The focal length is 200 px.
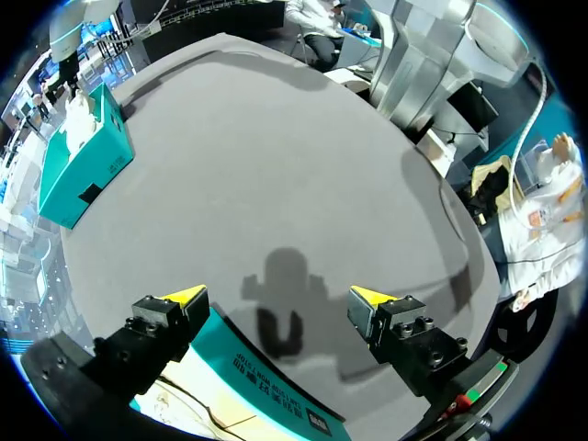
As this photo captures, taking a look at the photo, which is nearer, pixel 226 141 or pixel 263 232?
pixel 263 232

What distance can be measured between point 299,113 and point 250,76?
0.230 meters

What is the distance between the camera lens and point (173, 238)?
1.025ft

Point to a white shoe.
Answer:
(83,106)

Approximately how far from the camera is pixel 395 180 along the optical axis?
38.6 centimetres

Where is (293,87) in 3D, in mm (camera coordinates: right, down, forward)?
(17, -371, 455)

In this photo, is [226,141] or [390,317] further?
[226,141]

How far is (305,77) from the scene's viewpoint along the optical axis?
0.478m

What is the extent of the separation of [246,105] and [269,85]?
0.352 ft

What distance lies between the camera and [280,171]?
0.368 meters

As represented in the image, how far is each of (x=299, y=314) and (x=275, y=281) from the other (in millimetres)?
70

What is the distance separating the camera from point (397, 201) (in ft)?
1.212

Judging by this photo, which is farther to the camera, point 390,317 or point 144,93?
point 144,93

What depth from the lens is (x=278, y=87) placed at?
0.451 metres

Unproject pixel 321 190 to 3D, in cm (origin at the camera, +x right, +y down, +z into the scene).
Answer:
(6.3, -5.5, 36.2)

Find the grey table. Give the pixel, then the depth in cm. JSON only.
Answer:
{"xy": [276, 164], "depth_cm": 37.2}

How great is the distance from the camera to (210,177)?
0.354 m

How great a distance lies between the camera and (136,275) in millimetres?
282

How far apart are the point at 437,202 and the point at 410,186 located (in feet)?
0.320

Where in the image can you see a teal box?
(276, 392)
